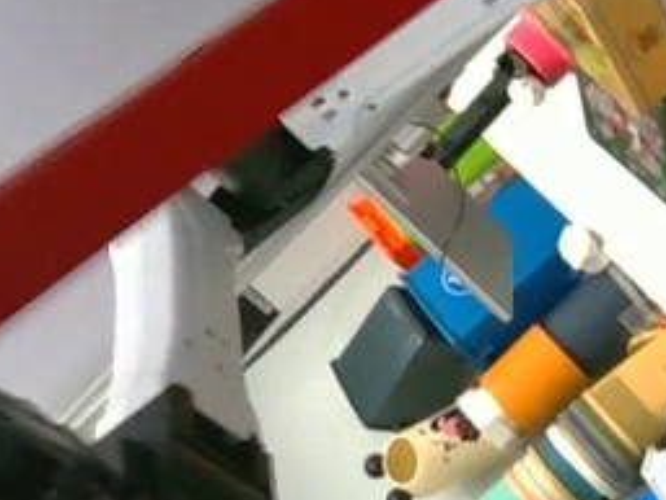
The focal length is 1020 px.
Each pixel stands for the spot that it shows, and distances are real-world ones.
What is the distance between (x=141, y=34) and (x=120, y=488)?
52.3 cm

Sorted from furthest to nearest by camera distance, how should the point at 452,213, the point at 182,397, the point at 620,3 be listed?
1. the point at 452,213
2. the point at 620,3
3. the point at 182,397

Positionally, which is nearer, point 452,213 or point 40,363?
point 40,363

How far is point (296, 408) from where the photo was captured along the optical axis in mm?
3607

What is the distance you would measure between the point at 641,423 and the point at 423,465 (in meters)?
0.663

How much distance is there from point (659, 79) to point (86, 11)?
20.69 inches

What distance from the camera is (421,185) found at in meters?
1.160

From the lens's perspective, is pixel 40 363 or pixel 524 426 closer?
pixel 40 363

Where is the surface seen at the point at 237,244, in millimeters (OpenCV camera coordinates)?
(-53, -2, 574)

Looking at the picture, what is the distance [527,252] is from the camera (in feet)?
10.093

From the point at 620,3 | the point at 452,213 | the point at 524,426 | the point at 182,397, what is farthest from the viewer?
the point at 524,426

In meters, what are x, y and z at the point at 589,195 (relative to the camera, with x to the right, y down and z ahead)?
(0.684, -0.139, 2.763)

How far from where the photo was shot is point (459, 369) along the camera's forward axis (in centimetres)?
314.8

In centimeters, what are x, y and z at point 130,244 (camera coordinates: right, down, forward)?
(-11.0, -0.2, 56.0)

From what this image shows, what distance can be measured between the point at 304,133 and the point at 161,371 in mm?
180

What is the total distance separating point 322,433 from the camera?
348.6 centimetres

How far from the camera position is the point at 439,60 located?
54.9 centimetres

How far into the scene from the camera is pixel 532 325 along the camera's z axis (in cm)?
300.1

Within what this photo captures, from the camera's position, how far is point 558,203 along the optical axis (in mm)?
2928

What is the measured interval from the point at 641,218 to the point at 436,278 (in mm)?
804

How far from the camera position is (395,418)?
10.367 ft

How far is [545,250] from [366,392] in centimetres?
69.6
